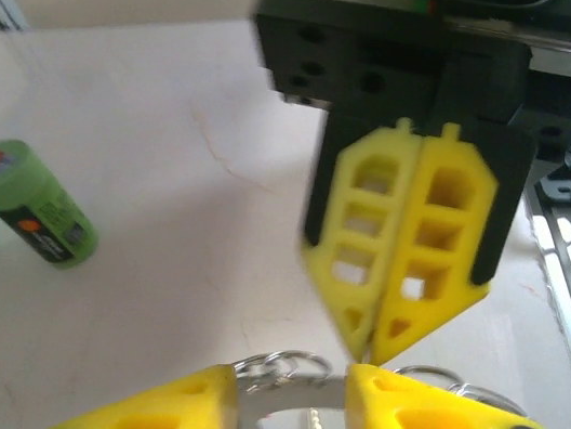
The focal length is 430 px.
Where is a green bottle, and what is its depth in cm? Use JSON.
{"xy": [5, 174], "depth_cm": 29.3}
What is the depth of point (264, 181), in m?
0.407
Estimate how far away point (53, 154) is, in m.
0.466
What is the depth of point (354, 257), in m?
0.117
